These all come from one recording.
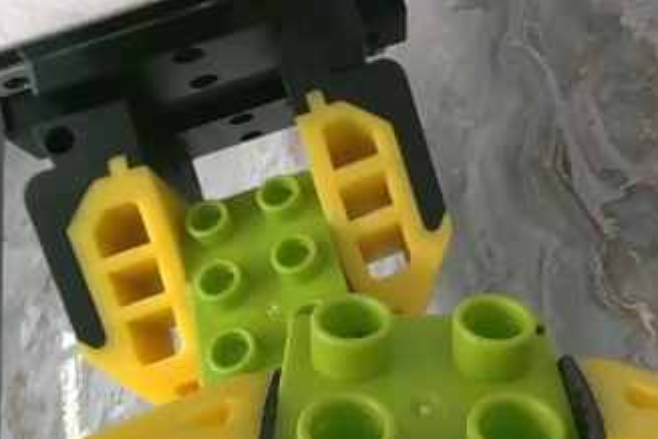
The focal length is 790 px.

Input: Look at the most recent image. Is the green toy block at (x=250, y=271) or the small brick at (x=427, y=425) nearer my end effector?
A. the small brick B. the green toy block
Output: A
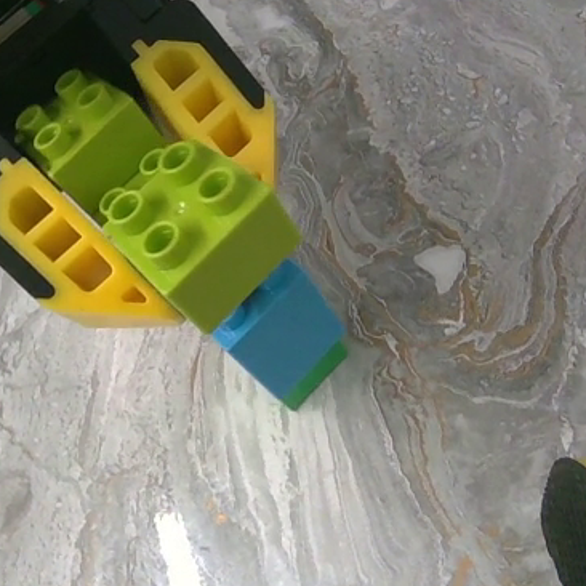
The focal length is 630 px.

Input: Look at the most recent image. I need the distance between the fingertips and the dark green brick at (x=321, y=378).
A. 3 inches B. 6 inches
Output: B
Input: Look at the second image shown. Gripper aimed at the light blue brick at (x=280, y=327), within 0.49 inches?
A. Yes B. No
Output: B
